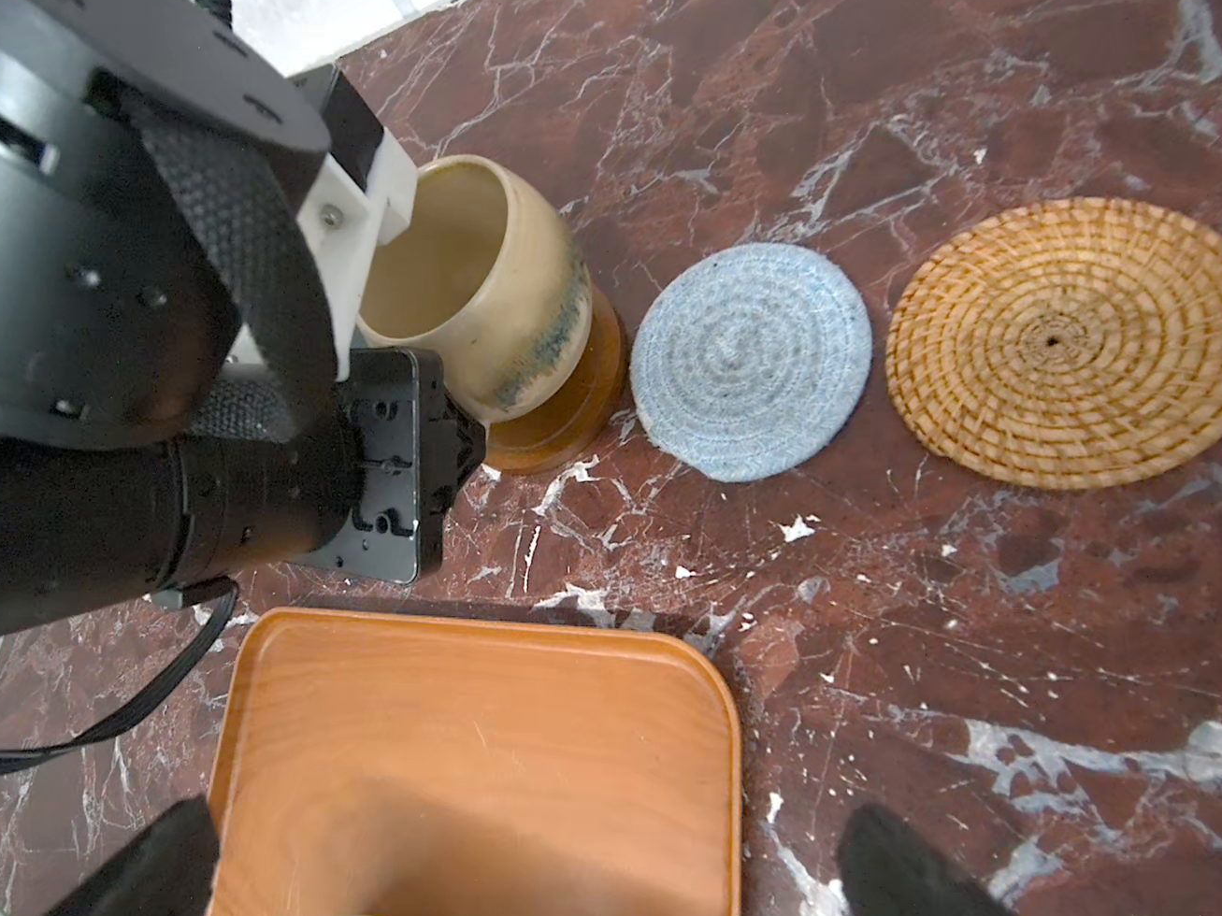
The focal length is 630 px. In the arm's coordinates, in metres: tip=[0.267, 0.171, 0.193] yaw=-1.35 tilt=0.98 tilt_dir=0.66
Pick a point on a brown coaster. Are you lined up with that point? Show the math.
Brown coaster: at (576, 421)
Spot straight below the gripper: (774, 776)
Offset right in the picture: about -0.068 m
Offset up in the picture: about 0.152 m
Picture right, in the arm's axes = (cos(yaw), sin(yaw)) = (cos(-1.35), sin(-1.35)) = (0.219, -0.976)
Picture up, in the arm's axes = (-sin(yaw), cos(yaw)) = (0.976, 0.219)
Move = offset right * picture right + offset up * picture up = -0.068 * (0.219, -0.976) + 0.152 * (0.976, 0.219) = (0.133, 0.100) m
Goal = tip + move = (0.267, 0.171) + (0.133, 0.100) = (0.400, 0.271) m
Distance to move = sqrt(0.133^2 + 0.100^2) = 0.166 m
Lined up (within 0.02 m)? 0.166 >= 0.02, so no
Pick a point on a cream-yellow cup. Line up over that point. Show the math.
Cream-yellow cup: at (496, 313)
Spot straight below the gripper: (774, 776)
Offset right in the picture: about -0.057 m
Offset up in the picture: about 0.156 m
Picture right, in the arm's axes = (cos(yaw), sin(yaw)) = (cos(-1.35), sin(-1.35)) = (0.219, -0.976)
Picture up, in the arm's axes = (-sin(yaw), cos(yaw)) = (0.976, 0.219)
Move = offset right * picture right + offset up * picture up = -0.057 * (0.219, -0.976) + 0.156 * (0.976, 0.219) = (0.140, 0.090) m
Goal = tip + move = (0.267, 0.171) + (0.140, 0.090) = (0.407, 0.261) m
Distance to move = sqrt(0.140^2 + 0.090^2) = 0.166 m
Lined up to begin with (within 0.02 m)? 0.166 >= 0.02, so no
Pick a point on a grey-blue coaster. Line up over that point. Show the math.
Grey-blue coaster: at (749, 360)
Spot straight below the gripper: (774, 776)
Offset right in the picture: about 0.016 m (measured parallel to the ground, though from here the point appears left of the landing spot)
Offset up in the picture: about 0.160 m
Picture right, in the arm's axes = (cos(yaw), sin(yaw)) = (cos(-1.35), sin(-1.35)) = (0.219, -0.976)
Picture up, in the arm's axes = (-sin(yaw), cos(yaw)) = (0.976, 0.219)
Move = offset right * picture right + offset up * picture up = 0.016 * (0.219, -0.976) + 0.160 * (0.976, 0.219) = (0.160, 0.019) m
Goal = tip + move = (0.267, 0.171) + (0.160, 0.019) = (0.427, 0.190) m
Distance to move = sqrt(0.160^2 + 0.019^2) = 0.161 m
Lined up to begin with (within 0.02 m)? 0.161 >= 0.02, so no
